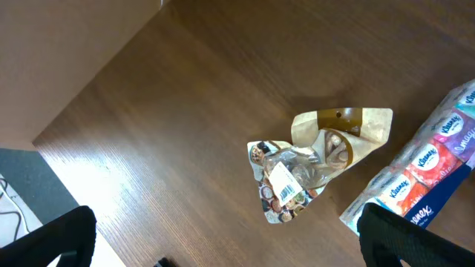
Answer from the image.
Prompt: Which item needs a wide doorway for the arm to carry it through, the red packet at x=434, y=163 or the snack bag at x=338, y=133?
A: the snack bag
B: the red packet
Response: A

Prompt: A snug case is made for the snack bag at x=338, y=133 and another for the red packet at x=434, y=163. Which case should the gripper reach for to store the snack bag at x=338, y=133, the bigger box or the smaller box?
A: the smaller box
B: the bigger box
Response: B

